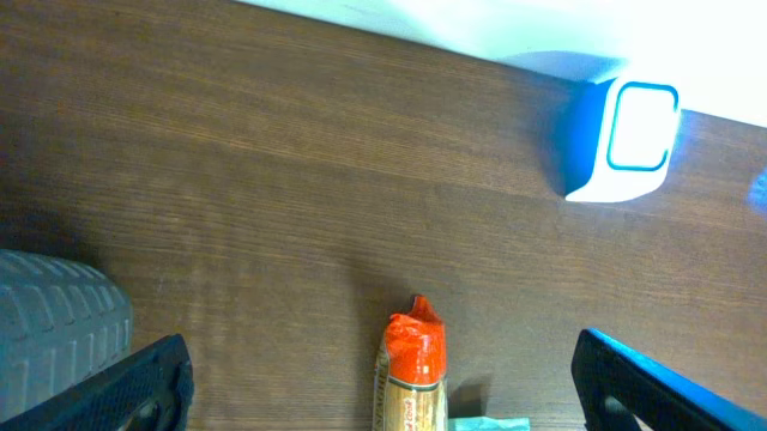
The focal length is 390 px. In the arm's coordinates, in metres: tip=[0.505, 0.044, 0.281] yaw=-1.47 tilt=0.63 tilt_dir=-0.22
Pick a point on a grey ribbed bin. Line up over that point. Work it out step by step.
Grey ribbed bin: at (65, 309)
Where the gripper would land: (316, 290)
Error right in the picture ≈ -0.155 m
Error up in the picture ≈ -0.005 m
Picture right, in the arm's axes = (cos(yaw), sin(yaw)) = (cos(-1.47), sin(-1.47)) = (0.101, -0.995)
Picture up, in the arm's axes = (-sin(yaw), cos(yaw)) = (0.995, 0.101)
Move = error right * picture right + error up * picture up = -0.155 * (0.101, -0.995) + (-0.005) * (0.995, 0.101) = (-0.021, 0.154) m
Goal = tip + move = (0.505, 0.044) + (-0.021, 0.154) = (0.484, 0.198) m
Distance to move = sqrt((-0.021)^2 + 0.154^2) = 0.155 m
Already lined up (within 0.02 m)? 0.155 >= 0.02, so no
